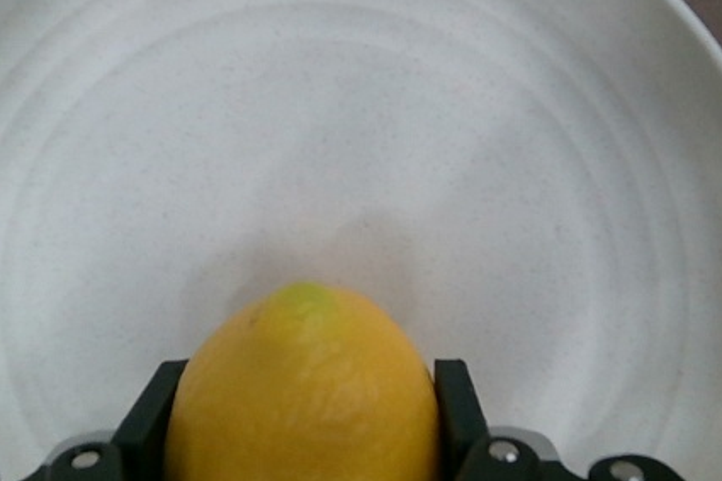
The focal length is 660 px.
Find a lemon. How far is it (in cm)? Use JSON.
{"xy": [304, 427], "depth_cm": 11.5}
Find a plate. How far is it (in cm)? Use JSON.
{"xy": [247, 65], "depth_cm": 15.6}
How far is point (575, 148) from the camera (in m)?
0.154
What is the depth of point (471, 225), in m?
0.160
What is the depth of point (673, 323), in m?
0.155
